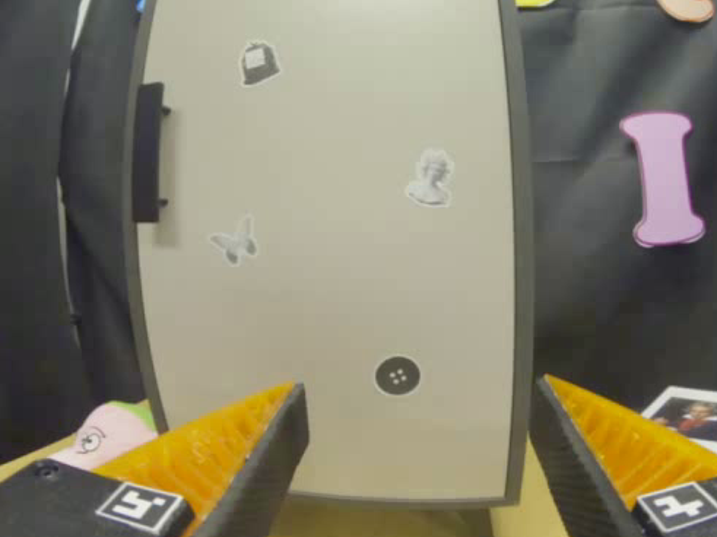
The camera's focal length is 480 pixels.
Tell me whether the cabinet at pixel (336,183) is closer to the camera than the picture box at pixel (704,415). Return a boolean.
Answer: true
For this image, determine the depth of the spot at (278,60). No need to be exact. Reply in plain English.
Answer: 39 centimeters from the camera.
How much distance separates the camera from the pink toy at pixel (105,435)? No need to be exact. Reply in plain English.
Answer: Roughly 66 centimeters.
